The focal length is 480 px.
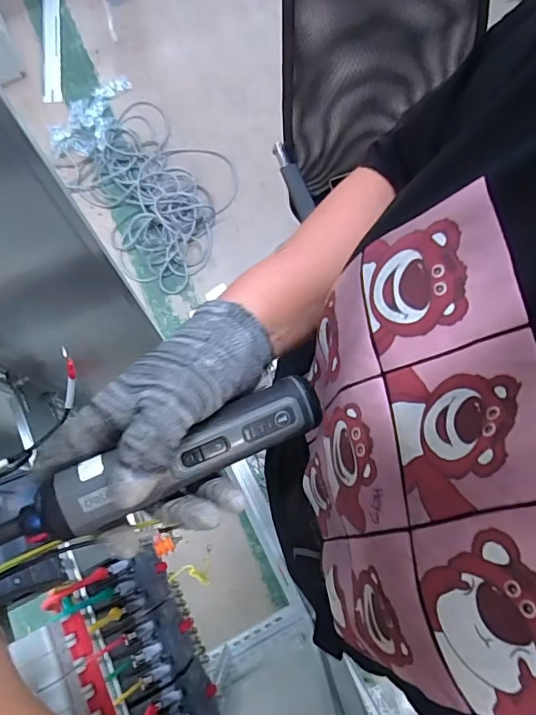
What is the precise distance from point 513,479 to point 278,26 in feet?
7.484

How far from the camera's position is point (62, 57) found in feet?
5.694

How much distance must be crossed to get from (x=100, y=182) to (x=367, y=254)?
5.140 feet

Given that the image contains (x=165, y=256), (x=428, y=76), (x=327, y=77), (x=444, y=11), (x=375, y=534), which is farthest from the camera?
(x=165, y=256)

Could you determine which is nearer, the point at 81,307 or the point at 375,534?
the point at 375,534

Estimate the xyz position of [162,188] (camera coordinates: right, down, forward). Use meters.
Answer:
(-0.343, -0.550, 1.558)

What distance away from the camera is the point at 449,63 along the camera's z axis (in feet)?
3.235

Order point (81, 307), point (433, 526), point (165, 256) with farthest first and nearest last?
point (165, 256), point (81, 307), point (433, 526)

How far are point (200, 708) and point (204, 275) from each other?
117.5 cm

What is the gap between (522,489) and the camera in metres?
0.161

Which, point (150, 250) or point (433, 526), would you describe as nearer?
point (433, 526)

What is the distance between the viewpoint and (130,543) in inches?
10.02

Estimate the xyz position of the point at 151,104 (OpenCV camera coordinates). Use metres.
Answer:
(-0.406, -0.886, 1.675)

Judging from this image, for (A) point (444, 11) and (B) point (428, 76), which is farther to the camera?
(B) point (428, 76)

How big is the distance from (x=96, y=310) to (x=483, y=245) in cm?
58.6

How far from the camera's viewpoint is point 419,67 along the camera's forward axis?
0.925 meters

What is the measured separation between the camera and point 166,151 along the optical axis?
1625 mm

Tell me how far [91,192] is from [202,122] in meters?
0.455

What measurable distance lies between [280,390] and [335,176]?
38.18 inches

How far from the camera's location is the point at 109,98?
1.677 metres

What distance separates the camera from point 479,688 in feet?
0.550

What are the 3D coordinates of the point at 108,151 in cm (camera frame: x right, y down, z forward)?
(-53.0, -68.4, 159.1)

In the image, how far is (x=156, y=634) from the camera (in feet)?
1.857
